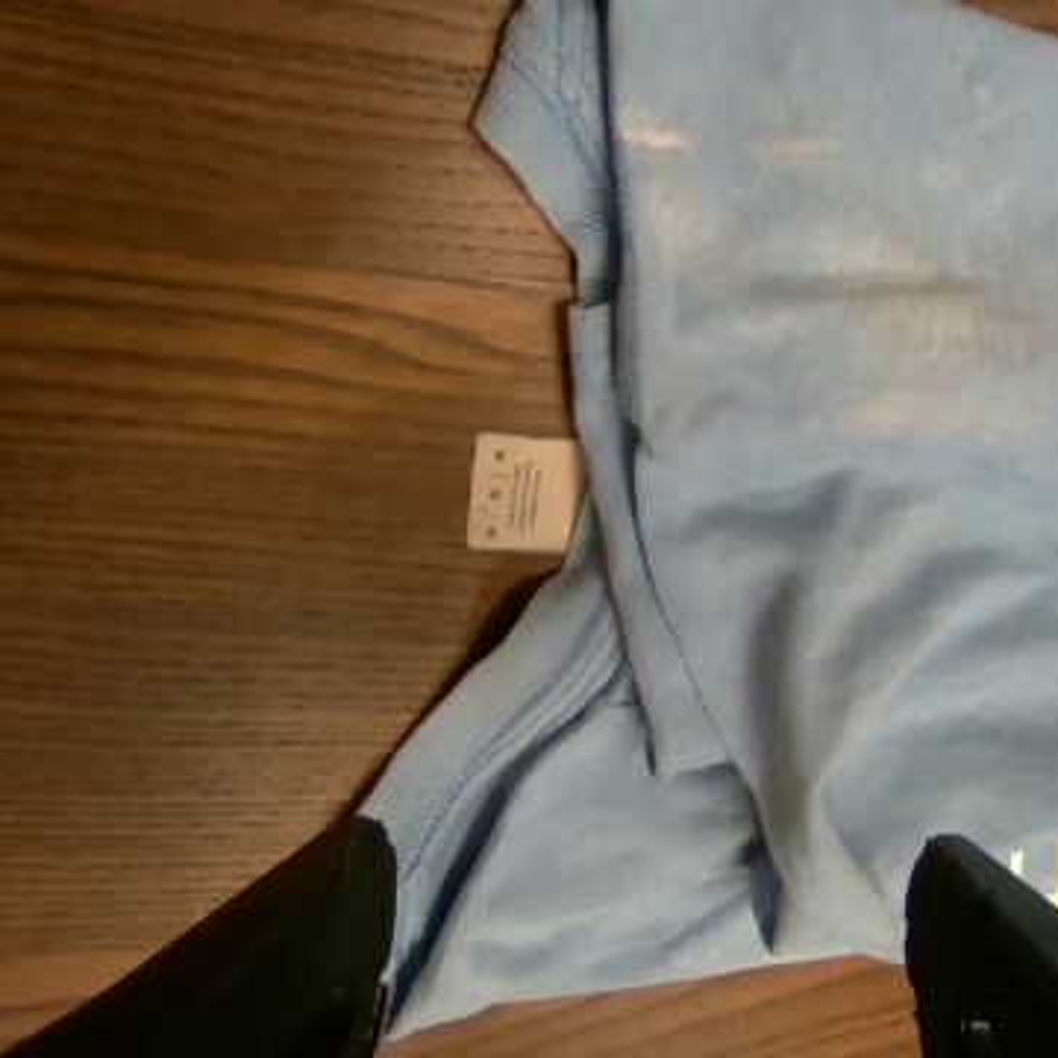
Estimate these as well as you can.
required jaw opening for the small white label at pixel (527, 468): 2.4 centimeters.
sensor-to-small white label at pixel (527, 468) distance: 20.7 centimeters.
